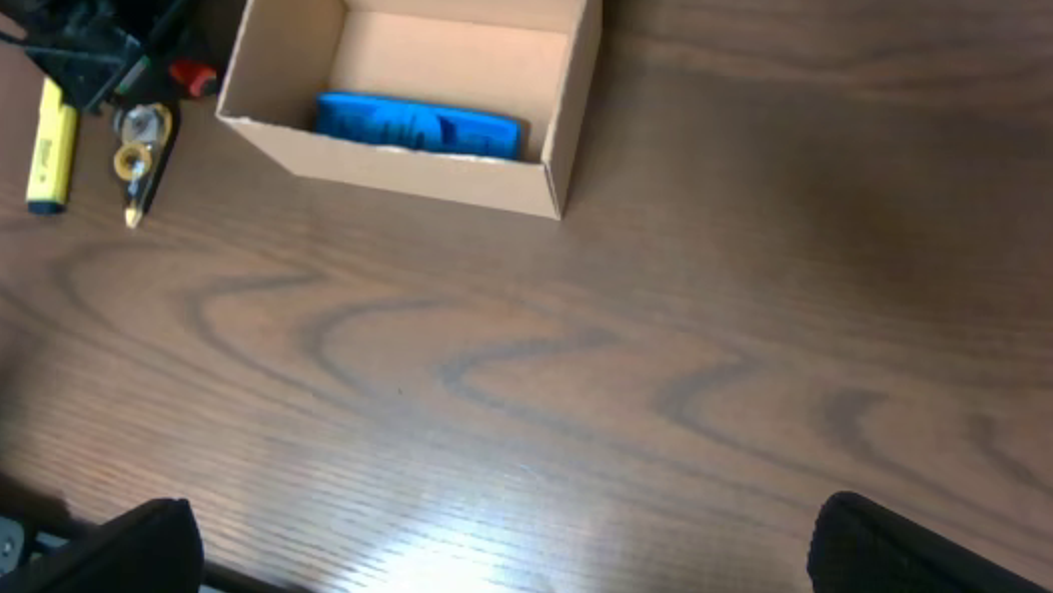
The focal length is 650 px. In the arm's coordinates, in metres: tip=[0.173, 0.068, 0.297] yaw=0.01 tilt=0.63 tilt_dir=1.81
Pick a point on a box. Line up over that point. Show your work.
Box: pixel (453, 27)
Spot straight below the gripper: (582, 454)
Gap right in the picture ≈ -0.084 m
Gap up in the picture ≈ 0.291 m
Picture right, in the arm's axes = (cos(yaw), sin(yaw)) = (cos(0.01), sin(0.01)) = (1.000, 0.010)
Picture up, in the arm's axes = (-sin(yaw), cos(yaw)) = (-0.010, 1.000)
Move = gap right × picture right + gap up × picture up = -0.084 × (1.000, 0.010) + 0.291 × (-0.010, 1.000) = (-0.087, 0.290) m
Target = tip + move = (0.173, 0.068) + (-0.087, 0.290) = (0.086, 0.358) m
Distance to move = √((-0.087)² + 0.290²) = 0.303 m
Lined up before the move (within 0.02 m)? 0.303 ≥ 0.02, so no
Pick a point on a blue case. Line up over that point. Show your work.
Blue case: pixel (369, 119)
Spot straight below the gripper: (582, 454)
Gap right in the picture ≈ -0.132 m
Gap up in the picture ≈ 0.212 m
Picture right, in the arm's axes = (cos(yaw), sin(yaw)) = (cos(0.01), sin(0.01)) = (1.000, 0.010)
Picture up, in the arm's axes = (-sin(yaw), cos(yaw)) = (-0.010, 1.000)
Move = gap right × picture right + gap up × picture up = -0.132 × (1.000, 0.010) + 0.212 × (-0.010, 1.000) = (-0.134, 0.211) m
Target = tip + move = (0.173, 0.068) + (-0.134, 0.211) = (0.039, 0.279) m
Distance to move = √((-0.134)² + 0.211²) = 0.250 m
Lined up before the move (within 0.02 m)? 0.250 ≥ 0.02, so no
